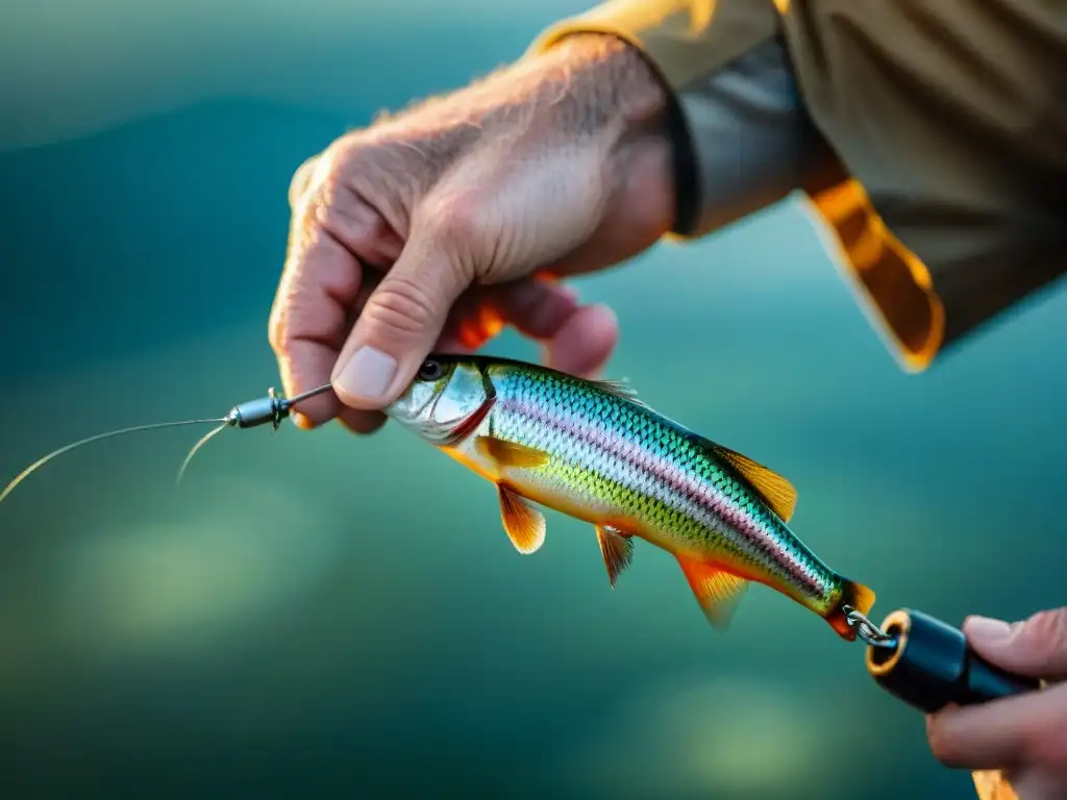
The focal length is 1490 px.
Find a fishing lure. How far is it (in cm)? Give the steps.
Pixel: (624, 479)
Opposite edges: (415, 381), (872, 603)
Size in the image = √((872 - 415)² + (603 - 381)²) = 508 px
True size ≈ 15.0 cm
Depth = focal length × true size / size in the image = 1490 × 15.0 / 508 = 44.0 cm
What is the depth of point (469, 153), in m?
0.522
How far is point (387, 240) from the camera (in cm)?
53.5
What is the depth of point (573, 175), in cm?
53.4
